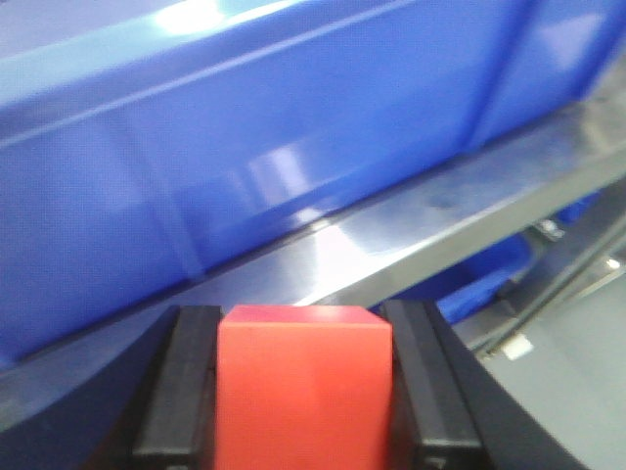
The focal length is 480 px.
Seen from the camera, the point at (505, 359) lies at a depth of 113.7 centimeters.
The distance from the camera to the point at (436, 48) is 22.6 centimeters.
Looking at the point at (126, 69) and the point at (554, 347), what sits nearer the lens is the point at (126, 69).
